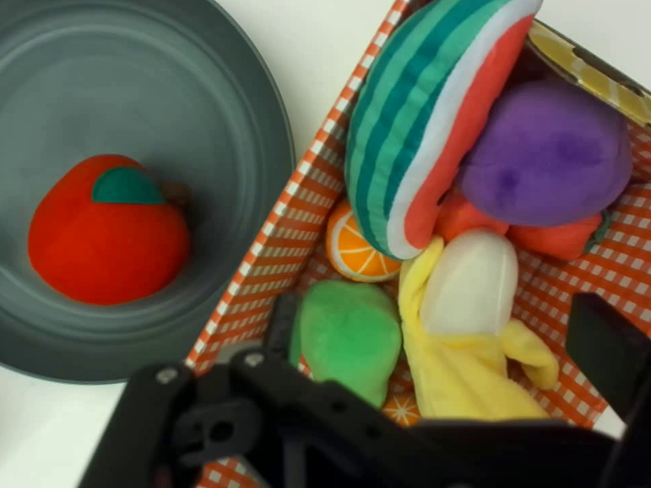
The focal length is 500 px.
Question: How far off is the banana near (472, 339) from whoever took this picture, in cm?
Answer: Depth: 24.6 centimetres.

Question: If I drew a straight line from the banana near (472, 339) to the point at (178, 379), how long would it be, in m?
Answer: I'd say 0.175 metres.

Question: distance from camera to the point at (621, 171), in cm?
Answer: It's 21.0 centimetres away.

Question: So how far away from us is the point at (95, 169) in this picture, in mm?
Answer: 266 millimetres, roughly.

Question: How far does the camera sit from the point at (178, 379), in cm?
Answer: Maybe 10.7 centimetres.

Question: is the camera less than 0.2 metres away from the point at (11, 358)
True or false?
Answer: False

